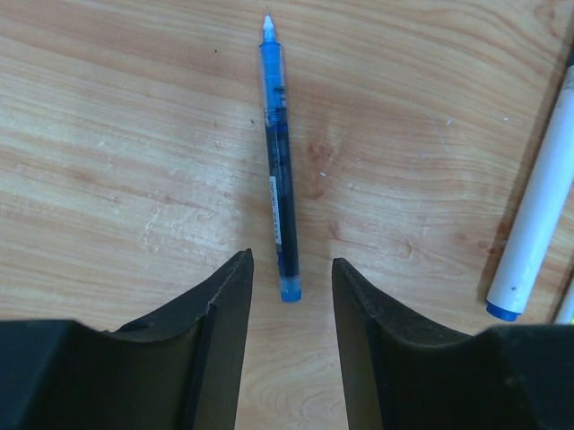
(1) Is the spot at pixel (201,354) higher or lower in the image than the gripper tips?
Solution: lower
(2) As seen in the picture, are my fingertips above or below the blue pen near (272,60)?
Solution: below
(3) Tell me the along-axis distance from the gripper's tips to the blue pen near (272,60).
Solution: 0.057 m
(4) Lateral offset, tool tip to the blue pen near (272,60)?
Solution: left by 0.009 m
